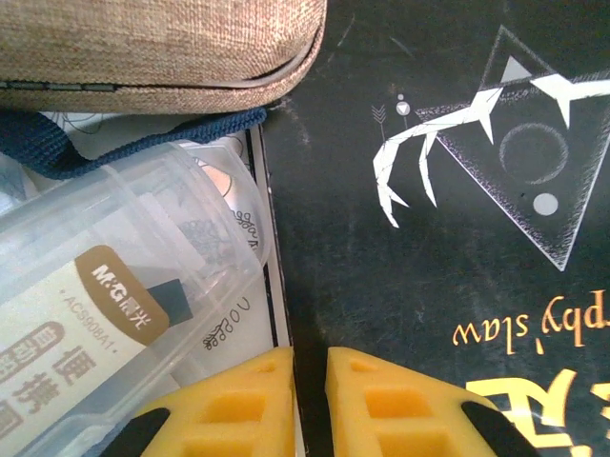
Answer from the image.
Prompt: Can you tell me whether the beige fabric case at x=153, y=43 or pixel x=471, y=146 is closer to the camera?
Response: beige fabric case at x=153, y=43

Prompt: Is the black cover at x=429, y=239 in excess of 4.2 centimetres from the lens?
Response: yes

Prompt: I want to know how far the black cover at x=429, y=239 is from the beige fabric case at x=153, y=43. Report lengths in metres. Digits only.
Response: 0.075

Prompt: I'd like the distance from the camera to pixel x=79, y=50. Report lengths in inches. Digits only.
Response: 2.7

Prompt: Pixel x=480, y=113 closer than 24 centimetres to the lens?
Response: yes

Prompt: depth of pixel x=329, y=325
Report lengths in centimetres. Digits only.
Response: 9.2

